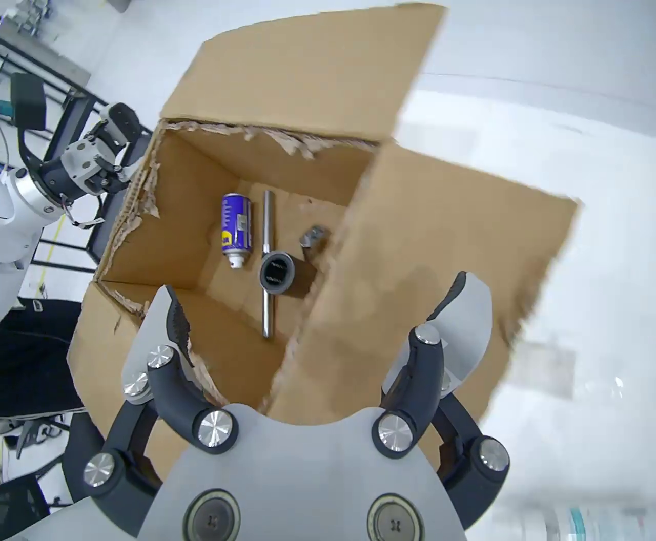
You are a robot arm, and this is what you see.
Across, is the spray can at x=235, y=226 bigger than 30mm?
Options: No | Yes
Yes
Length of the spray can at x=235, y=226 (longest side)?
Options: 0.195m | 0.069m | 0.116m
0.116m
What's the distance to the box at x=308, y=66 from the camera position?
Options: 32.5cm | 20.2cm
20.2cm
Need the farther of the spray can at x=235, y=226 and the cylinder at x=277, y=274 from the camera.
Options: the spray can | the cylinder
the spray can
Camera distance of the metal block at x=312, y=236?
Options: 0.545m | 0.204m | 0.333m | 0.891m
0.333m
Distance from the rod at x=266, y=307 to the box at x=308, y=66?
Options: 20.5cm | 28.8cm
28.8cm
